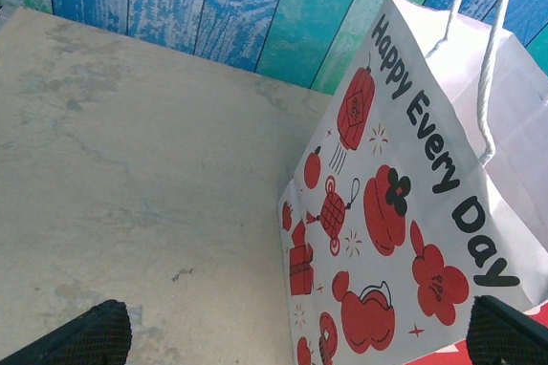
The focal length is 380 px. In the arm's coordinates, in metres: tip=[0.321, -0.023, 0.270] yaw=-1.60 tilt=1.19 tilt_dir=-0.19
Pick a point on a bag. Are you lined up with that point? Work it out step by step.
Bag: pixel (402, 230)
Spot straight below the gripper: below the picture
Offset right in the picture ~ 0.089 m
Offset up in the picture ~ 0.084 m
Picture right, in the arm's axes = (cos(yaw), sin(yaw)) = (cos(-1.60), sin(-1.60)) = (-0.029, -1.000)
Picture up, in the arm's axes = (-sin(yaw), cos(yaw)) = (1.000, -0.029)
Move = offset right * picture right + offset up * picture up = 0.089 * (-0.029, -1.000) + 0.084 * (1.000, -0.029) = (0.081, -0.091) m
Goal = tip + move = (0.321, -0.023) + (0.081, -0.091) = (0.402, -0.114) m
Distance to move = sqrt(0.081**2 + (-0.091)**2) = 0.122 m
Lined up (within 0.02 m)? 0.122 >= 0.02, so no
